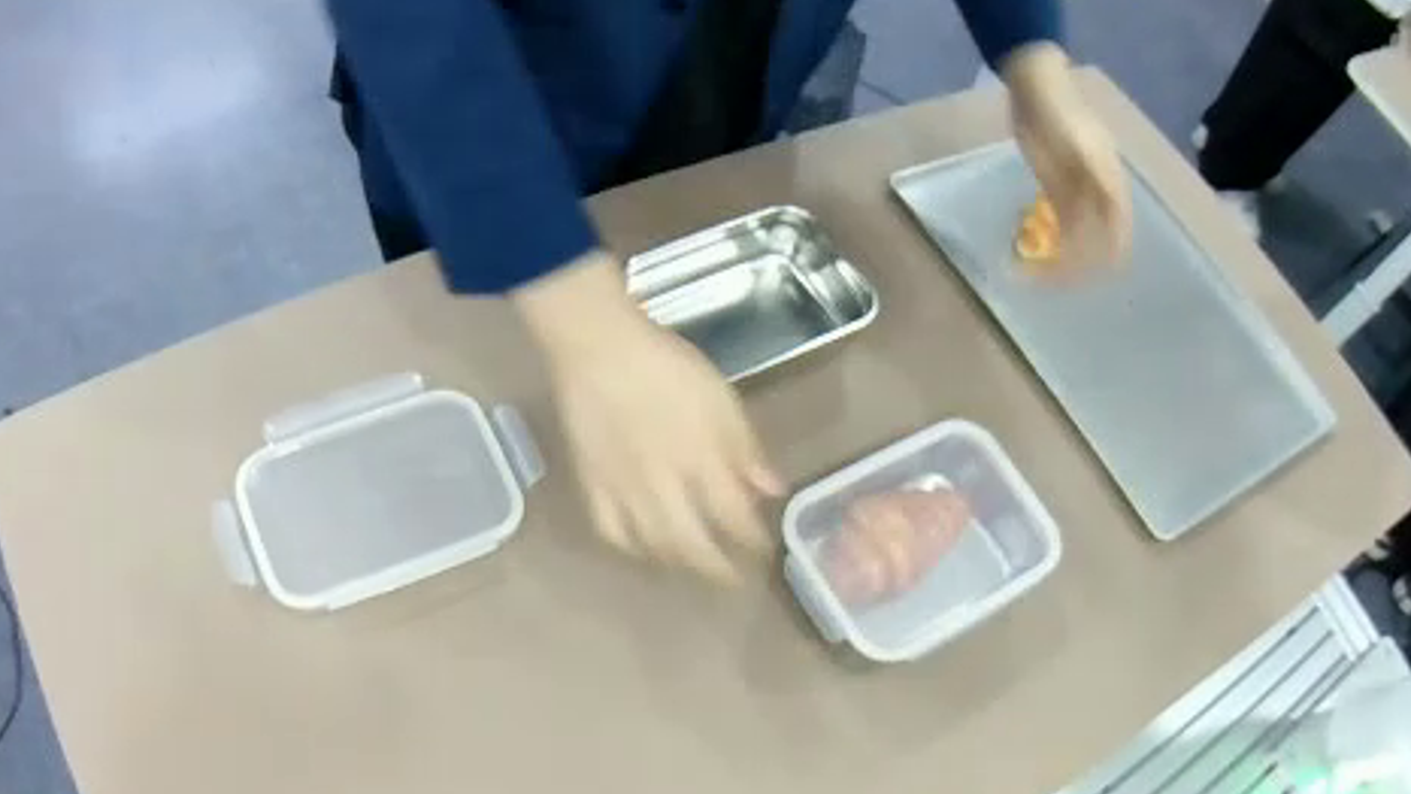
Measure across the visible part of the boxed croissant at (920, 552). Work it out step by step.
Real span ≈ 13.9 cm
Edges: (866, 459), (966, 629)
Span in the image = √((966 - 866)² + (629 - 459)²) = 197 px
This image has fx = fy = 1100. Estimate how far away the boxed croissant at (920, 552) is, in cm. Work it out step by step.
Depth = focal length · real span / span in the image = 1100 · 13.9 / 197 = 77.6 cm
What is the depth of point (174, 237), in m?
1.92
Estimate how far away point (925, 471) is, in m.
0.80
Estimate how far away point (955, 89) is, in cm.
231.7
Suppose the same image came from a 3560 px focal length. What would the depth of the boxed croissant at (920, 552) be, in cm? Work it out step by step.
Depth = focal length · real span / span in the image = 3560 · 13.9 / 197 = 251.2 cm
